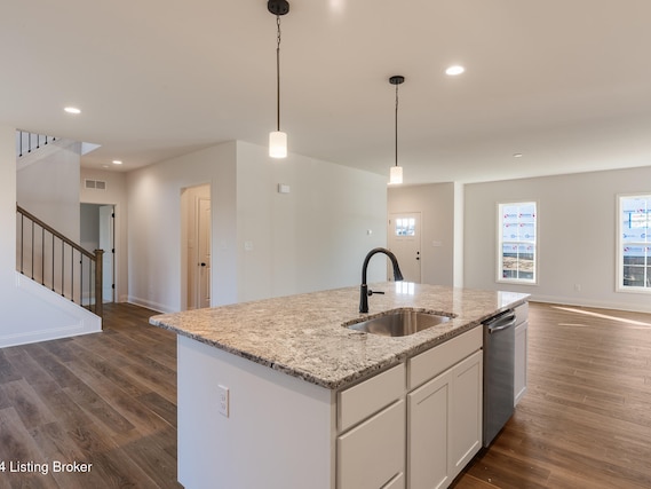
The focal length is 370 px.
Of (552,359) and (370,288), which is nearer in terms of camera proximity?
(370,288)

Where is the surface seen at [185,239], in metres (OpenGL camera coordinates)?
(-2.20, 0.07, -5.93)

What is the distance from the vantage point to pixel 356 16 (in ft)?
7.10

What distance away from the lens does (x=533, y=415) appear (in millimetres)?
2716

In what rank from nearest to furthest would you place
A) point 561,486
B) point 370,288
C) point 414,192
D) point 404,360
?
point 404,360 → point 561,486 → point 370,288 → point 414,192

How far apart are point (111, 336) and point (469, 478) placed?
4.41m

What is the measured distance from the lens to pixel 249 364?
145cm

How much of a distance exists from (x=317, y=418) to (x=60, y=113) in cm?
428

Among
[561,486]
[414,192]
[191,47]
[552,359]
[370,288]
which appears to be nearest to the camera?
[561,486]

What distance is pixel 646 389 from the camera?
10.3 feet

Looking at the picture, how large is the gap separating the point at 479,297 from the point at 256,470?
77.0 inches

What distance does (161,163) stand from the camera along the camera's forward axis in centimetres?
626

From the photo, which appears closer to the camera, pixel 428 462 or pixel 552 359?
pixel 428 462

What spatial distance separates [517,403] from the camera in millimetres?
2843

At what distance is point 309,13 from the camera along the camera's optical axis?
2.12m

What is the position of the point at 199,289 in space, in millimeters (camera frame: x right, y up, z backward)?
(-2089, -742, -6234)

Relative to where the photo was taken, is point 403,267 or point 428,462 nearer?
point 428,462

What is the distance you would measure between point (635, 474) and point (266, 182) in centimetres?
453

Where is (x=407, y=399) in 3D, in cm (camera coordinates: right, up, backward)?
(34, -63, -152)

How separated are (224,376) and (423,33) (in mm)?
2272

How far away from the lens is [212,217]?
5.11 metres

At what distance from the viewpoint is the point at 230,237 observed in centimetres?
487

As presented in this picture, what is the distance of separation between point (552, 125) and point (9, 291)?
6.40 meters
